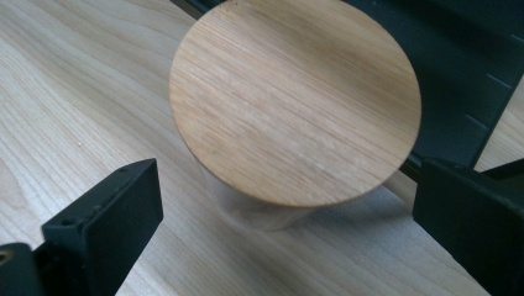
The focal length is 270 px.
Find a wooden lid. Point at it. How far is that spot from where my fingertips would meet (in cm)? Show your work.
Where the fingertips would meet: pixel (282, 163), depth ≈ 11.2 cm
Wooden lid: pixel (295, 95), depth ≈ 6.9 cm
Forward = object depth - fingertip depth = 6.9 - 11.2 = -4.3 cm
Right of the fingertips ≈ 0.0 cm
Down from the fingertips ≈ -2.0 cm
Distance = √(forward² + right² + down²) = √((-4.3)² + 0.0² + (-2.0)²) = 4.7 cm
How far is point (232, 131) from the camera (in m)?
0.064
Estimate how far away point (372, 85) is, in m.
0.073
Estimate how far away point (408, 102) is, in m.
0.072
